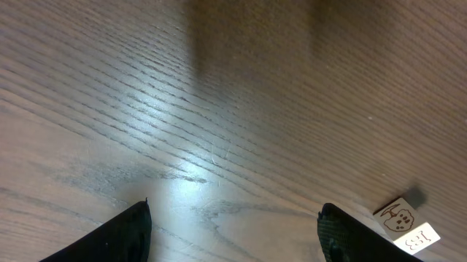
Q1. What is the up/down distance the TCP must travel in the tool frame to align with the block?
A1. 8.3 centimeters down

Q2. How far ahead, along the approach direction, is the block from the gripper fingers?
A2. Around 6.5 centimeters

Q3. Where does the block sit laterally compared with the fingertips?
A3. 14.2 centimeters to the right

